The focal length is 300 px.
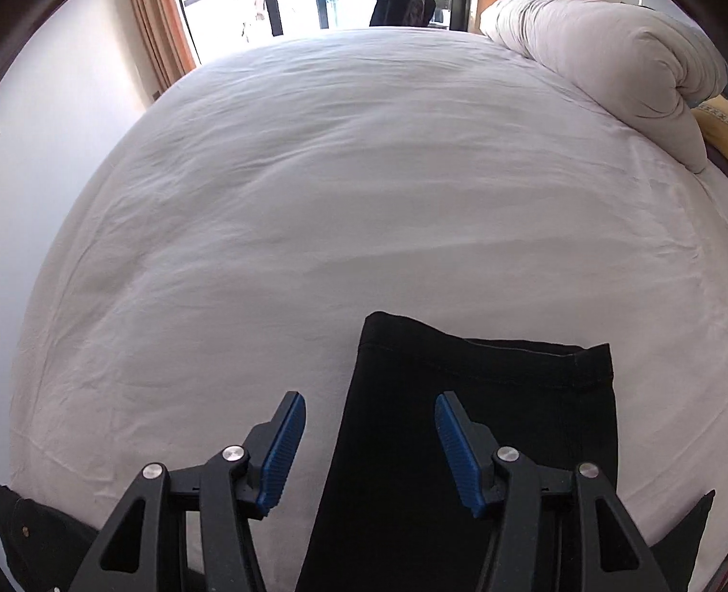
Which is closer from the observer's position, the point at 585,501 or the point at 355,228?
the point at 585,501

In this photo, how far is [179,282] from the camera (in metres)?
0.196

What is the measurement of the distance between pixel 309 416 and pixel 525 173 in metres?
0.300

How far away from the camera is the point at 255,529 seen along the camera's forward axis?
0.112m

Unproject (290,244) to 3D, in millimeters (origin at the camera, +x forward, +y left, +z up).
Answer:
(208, 54, 38)

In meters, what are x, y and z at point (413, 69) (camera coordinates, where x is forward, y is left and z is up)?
(0.429, -0.091, 0.435)

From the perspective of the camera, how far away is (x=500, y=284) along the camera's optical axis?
18.5 cm

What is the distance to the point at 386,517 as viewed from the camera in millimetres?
124

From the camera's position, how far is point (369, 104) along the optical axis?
33.3cm

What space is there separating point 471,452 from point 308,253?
0.166 m

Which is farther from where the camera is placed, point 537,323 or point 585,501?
point 537,323

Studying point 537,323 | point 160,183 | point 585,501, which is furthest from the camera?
point 160,183

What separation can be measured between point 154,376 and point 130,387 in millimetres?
25

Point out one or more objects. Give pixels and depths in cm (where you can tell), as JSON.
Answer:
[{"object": "window", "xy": [229, 19]}, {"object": "leg hem", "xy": [464, 367], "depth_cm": 15.6}, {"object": "rolled duvet", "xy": [608, 61]}, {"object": "yellow pillow", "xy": [723, 128]}]

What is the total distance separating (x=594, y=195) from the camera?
24.7 cm

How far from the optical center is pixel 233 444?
0.451ft

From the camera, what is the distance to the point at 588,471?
5.4 cm

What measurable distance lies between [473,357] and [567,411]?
0.071m
